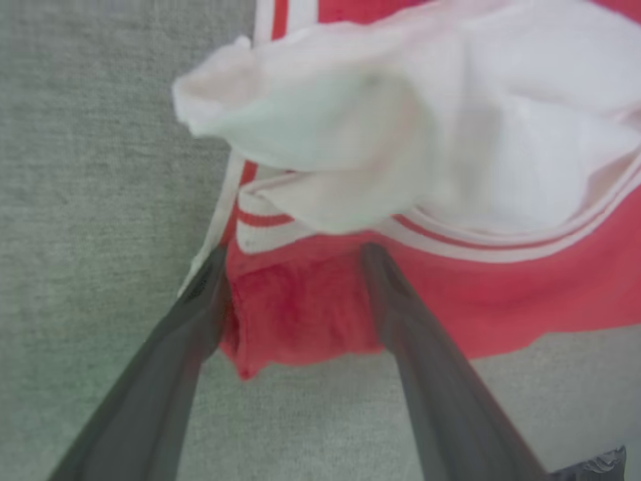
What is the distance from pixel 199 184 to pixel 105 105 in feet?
0.092

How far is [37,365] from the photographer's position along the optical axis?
0.086m

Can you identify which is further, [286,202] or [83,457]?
[286,202]

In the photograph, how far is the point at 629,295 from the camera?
0.143 meters

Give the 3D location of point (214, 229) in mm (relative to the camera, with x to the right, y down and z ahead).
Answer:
(-29, -3, 88)

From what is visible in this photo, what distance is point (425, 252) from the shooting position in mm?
113

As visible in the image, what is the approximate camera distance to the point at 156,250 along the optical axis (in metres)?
0.086

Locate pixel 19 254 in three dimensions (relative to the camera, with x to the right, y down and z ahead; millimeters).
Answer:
(-75, 4, 78)

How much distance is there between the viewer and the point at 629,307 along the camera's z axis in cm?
14.5

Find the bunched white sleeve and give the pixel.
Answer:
[423,133]

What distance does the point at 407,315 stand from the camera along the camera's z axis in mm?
78

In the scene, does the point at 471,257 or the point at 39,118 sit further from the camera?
the point at 471,257

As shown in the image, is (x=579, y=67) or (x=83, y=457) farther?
(x=579, y=67)

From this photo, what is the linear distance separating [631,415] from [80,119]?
27.5 centimetres

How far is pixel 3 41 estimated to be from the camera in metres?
0.067

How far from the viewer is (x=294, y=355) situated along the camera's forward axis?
108mm

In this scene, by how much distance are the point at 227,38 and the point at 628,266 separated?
175mm

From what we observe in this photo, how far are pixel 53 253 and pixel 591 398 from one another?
226 millimetres
